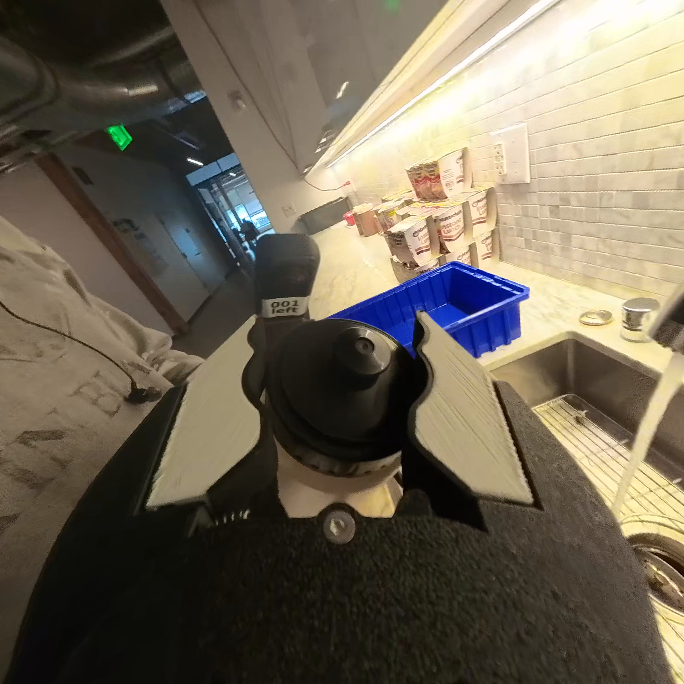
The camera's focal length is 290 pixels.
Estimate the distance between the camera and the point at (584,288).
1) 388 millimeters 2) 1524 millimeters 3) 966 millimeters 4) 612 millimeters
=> 4
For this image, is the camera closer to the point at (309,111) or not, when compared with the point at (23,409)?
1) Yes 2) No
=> 2
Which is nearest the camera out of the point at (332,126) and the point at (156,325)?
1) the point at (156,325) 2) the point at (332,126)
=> 2
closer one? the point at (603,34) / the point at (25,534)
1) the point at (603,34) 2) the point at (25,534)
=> 2
